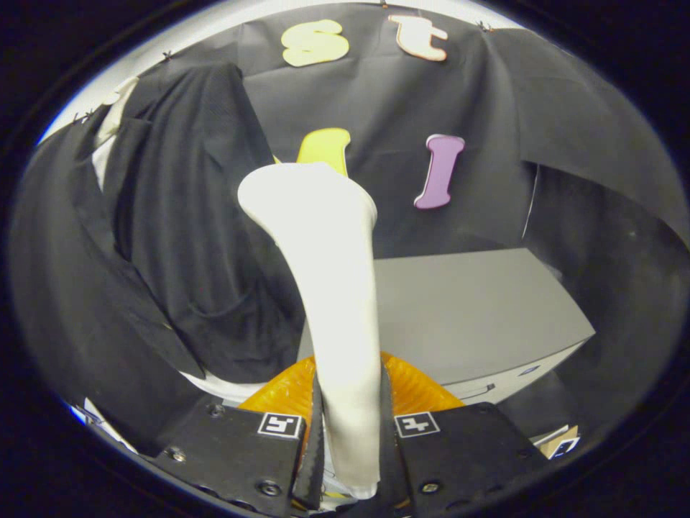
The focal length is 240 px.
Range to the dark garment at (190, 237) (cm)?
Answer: roughly 25 cm
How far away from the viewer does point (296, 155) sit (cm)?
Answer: roughly 62 cm
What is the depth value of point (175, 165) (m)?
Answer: roughly 0.20 m
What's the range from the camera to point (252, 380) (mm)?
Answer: roughly 386 mm
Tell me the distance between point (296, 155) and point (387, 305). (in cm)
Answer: roughly 54 cm
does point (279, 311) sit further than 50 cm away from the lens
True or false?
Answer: false
